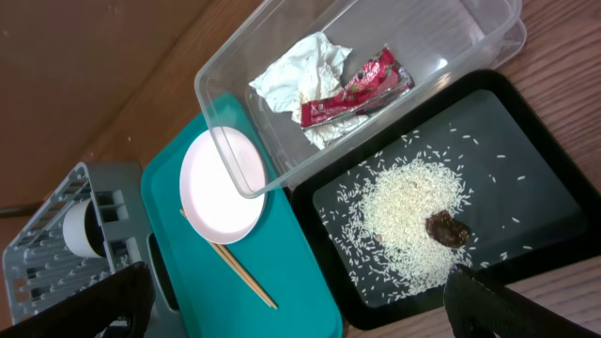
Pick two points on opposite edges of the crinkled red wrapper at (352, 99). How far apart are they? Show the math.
Real size ≈ 12.0 cm
Edges: (313, 127), (400, 66)
Apparent size = √((400 - 313)² + (127 - 66)²) = 106 px
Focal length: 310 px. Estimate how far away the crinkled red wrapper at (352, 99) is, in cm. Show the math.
Depth = focal length · real size / apparent size = 310 · 12.0 / 106 = 35.1 cm
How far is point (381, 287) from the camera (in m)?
0.370
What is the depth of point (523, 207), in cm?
29.5
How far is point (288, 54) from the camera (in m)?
0.415
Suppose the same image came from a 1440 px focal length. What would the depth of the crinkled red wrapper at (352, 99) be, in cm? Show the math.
Depth = focal length · real size / apparent size = 1440 · 12.0 / 106 = 163.0 cm
